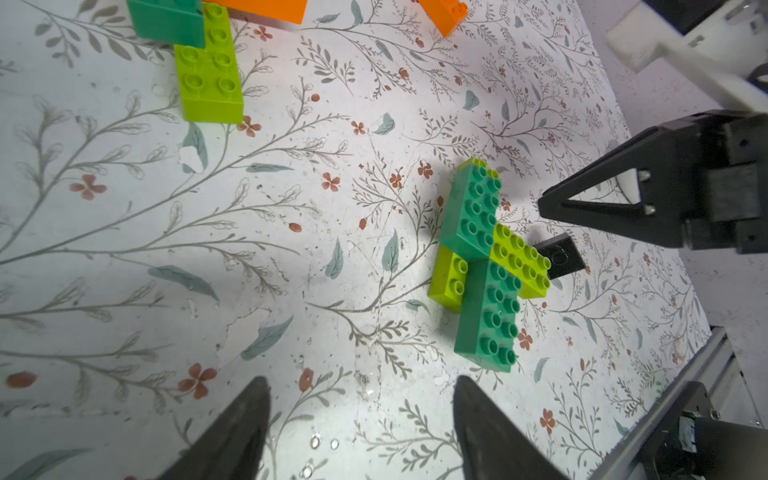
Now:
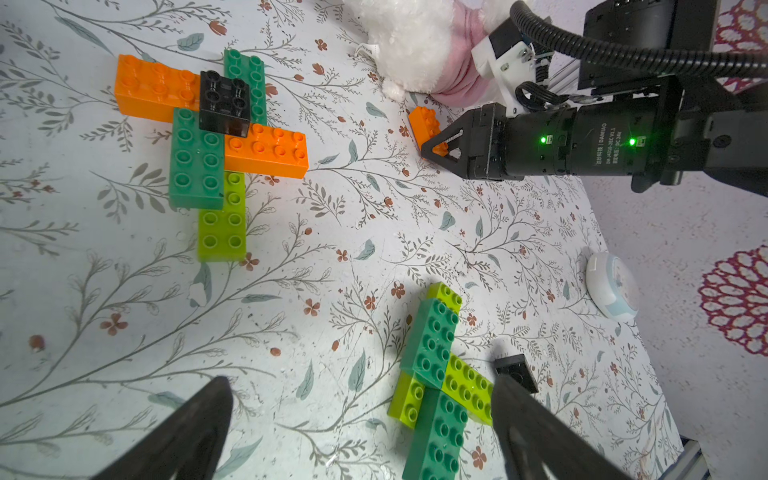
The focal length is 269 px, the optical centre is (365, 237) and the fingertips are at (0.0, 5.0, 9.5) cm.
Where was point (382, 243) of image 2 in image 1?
[402, 118]
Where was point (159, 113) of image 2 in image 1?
out of view
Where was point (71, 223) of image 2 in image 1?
[4, 61]
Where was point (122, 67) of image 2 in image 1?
out of view
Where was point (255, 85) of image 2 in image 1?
out of view
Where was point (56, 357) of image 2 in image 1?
[17, 221]
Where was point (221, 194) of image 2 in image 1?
[200, 15]
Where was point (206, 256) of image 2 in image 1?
[194, 115]
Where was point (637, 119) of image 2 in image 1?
out of view
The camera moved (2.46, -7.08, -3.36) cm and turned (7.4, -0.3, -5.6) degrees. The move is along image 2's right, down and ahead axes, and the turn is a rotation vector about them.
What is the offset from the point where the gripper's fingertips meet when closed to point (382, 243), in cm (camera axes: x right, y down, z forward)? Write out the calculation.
Match in image 1: (402, 118)
Lens distortion: small, but non-square pixels can throw off triangulation
Estimated depth: about 28.7 cm
Right of the camera = (x - centre x) * depth / focal length = (382 - 365) * 28.7 / 269 = 1.8 cm
Down from the camera = (y - centre y) * depth / focal length = (243 - 237) * 28.7 / 269 = 0.6 cm
From the fingertips = (right, down, depth) - fingertips = (1.8, 0.6, 28.7) - (0.0, 5.0, 9.5) = (1.8, -4.4, 19.2) cm
Is that point where the fingertips would close? no
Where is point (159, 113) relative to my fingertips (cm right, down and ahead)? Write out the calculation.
Match in image 1: out of view, so can't triangulate
Estimated depth: about 19.8 cm
Right of the camera: about -15.1 cm
Down from the camera: about -8.5 cm
From the fingertips = (right, down, depth) - fingertips = (-15.1, -8.5, 19.8) - (0.0, 5.0, 9.5) = (-15.1, -13.5, 10.3) cm
Is that point where the fingertips would close? no
